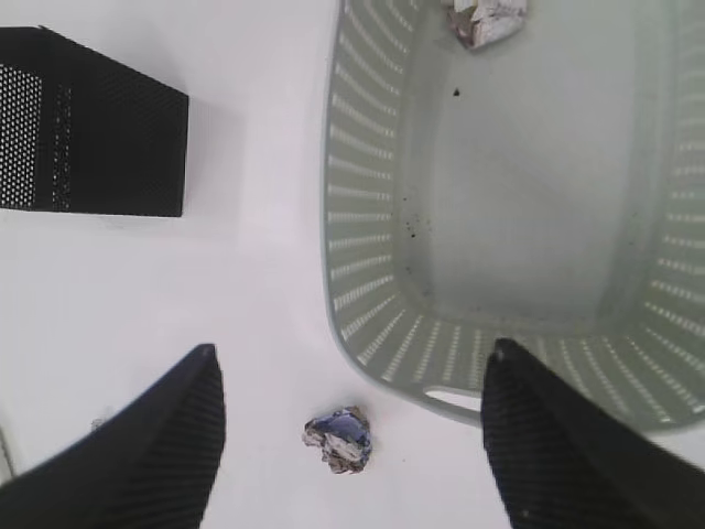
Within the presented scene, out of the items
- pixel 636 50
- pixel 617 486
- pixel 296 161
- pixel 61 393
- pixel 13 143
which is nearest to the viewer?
pixel 617 486

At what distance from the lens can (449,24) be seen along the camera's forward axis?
0.901 ft

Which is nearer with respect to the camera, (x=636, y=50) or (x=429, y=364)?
(x=429, y=364)

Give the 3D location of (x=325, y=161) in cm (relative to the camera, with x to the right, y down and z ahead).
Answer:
(-1.1, -3.1, 20.4)

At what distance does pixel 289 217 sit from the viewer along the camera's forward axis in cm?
30.2

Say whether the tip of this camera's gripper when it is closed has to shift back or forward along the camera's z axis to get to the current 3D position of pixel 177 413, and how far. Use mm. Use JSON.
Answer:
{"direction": "back", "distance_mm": 30}

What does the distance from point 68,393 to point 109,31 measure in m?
0.222

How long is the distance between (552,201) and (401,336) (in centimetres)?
10.2

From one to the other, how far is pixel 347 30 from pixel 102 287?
0.221 meters

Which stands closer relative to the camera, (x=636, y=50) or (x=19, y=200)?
(x=19, y=200)

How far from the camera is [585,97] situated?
0.863 ft

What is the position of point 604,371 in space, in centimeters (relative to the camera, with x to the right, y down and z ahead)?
(10.3, 5.3, 22.6)

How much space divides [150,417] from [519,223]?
0.222m

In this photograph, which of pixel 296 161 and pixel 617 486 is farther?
pixel 296 161

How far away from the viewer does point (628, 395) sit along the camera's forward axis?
205mm

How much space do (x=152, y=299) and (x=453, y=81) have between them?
0.211 meters

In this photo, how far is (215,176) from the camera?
311mm

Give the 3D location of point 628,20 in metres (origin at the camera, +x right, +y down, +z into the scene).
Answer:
(0.129, -0.105, 0.257)

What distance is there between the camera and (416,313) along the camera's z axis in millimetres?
276

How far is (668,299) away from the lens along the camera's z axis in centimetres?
24.0

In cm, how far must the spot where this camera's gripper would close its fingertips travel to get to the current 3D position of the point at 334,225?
9.8

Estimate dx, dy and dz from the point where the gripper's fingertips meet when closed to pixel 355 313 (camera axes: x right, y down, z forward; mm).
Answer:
(1, 3, 101)

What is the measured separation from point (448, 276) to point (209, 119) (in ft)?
0.529

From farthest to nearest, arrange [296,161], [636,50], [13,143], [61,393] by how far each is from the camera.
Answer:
[61,393]
[296,161]
[636,50]
[13,143]

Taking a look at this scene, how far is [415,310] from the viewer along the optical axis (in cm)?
27.8

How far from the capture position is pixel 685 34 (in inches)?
9.61

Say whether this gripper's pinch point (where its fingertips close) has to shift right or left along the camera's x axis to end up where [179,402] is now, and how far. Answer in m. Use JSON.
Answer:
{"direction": "left", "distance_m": 0.029}
